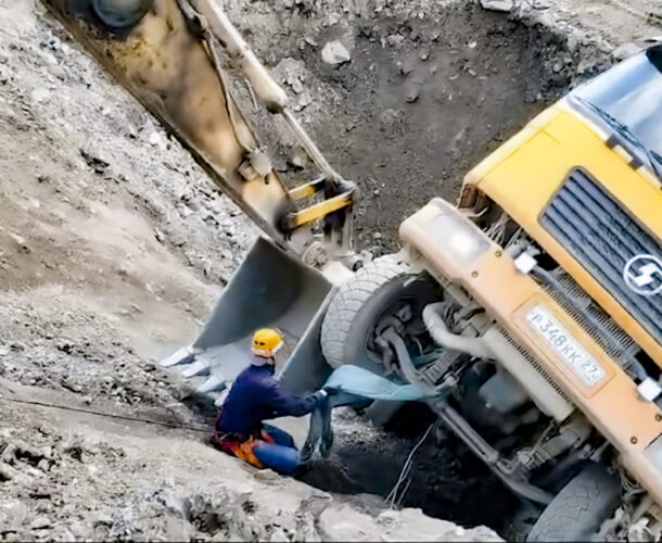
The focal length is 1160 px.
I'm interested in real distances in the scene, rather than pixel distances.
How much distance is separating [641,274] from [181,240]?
4.56m

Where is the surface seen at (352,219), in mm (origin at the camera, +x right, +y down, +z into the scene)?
(130, -317, 7145)

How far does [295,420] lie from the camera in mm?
6723

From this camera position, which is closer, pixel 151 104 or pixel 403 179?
pixel 151 104

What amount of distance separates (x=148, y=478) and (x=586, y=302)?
224cm

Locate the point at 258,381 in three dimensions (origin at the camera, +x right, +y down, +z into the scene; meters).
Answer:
(-0.37, 0.57, 6.00)

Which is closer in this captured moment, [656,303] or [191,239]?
[656,303]

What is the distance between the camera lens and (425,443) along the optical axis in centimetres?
644

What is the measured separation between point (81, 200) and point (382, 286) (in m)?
3.36

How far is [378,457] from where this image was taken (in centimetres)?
655

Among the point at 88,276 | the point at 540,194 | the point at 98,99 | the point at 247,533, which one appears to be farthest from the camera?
the point at 98,99

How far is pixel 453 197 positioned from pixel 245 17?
2.85 m

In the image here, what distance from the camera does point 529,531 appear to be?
5531 millimetres

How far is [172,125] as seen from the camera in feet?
20.3

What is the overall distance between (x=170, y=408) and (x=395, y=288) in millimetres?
1467

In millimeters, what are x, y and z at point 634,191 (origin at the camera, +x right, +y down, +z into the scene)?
(1476, -388, 5660)

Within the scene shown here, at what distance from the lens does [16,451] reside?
5734 millimetres

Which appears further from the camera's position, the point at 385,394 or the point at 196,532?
the point at 385,394

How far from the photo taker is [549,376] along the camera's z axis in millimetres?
5383

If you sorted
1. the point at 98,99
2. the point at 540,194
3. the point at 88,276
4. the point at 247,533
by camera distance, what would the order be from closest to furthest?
the point at 247,533 → the point at 540,194 → the point at 88,276 → the point at 98,99

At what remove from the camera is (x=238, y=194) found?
6582 mm

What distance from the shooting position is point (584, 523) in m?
5.29

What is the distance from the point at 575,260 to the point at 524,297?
12.8 inches
